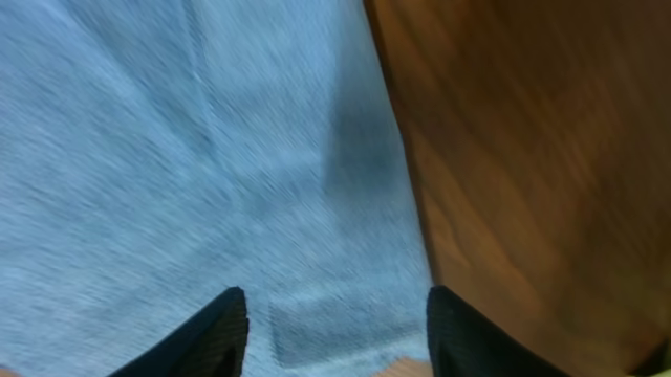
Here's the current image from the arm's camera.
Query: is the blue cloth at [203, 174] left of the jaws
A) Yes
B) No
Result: A)
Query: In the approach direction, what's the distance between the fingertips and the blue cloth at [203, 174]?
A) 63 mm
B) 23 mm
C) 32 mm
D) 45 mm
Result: A)
